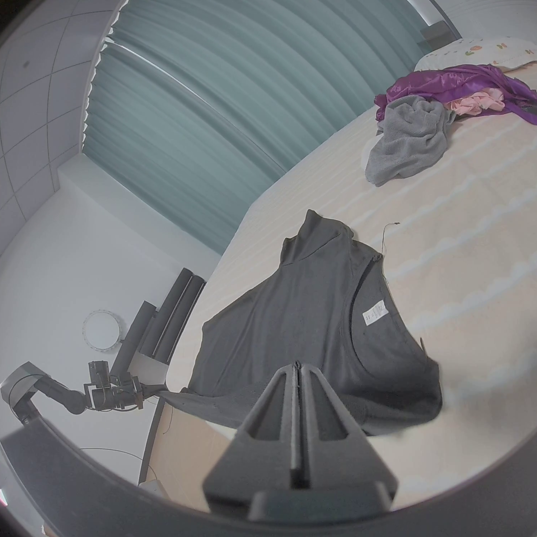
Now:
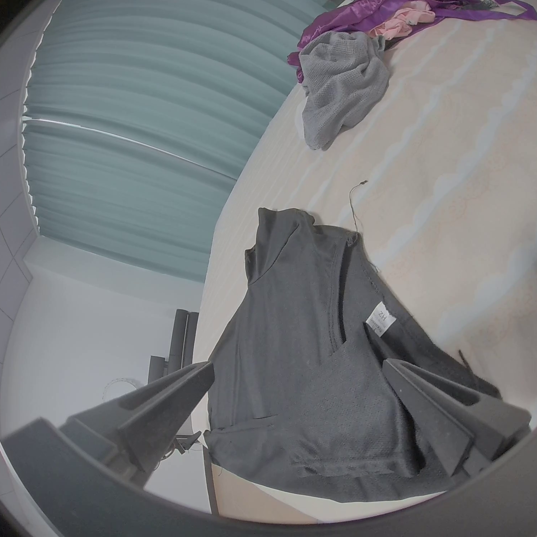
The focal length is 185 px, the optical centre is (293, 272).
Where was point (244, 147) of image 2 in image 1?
[302, 145]
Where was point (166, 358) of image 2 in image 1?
[158, 308]
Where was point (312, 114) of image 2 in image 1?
[378, 156]
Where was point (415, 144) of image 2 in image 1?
[440, 210]
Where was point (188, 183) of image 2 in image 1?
[240, 159]
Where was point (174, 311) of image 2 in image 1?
[181, 269]
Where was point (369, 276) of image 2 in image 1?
[379, 283]
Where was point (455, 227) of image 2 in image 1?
[441, 270]
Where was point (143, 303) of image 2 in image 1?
[155, 250]
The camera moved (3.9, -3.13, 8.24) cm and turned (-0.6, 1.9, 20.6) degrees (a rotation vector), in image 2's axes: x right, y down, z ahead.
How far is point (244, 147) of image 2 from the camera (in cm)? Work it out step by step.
Same point in image 1: (302, 145)
Lens distortion: too large to triangulate
Estimated depth ≈ 119.3 cm
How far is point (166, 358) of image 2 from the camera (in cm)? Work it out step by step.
Same point in image 1: (158, 308)
Lens distortion: too large to triangulate
Estimated depth ≈ 182.7 cm
